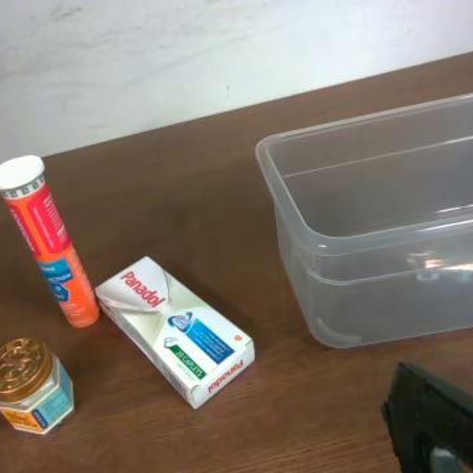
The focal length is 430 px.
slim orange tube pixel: (x=49, y=254)
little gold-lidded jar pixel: (x=28, y=385)
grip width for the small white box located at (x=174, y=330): 53 mm
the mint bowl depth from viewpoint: Not in frame
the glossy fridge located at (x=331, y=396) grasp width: Not in view
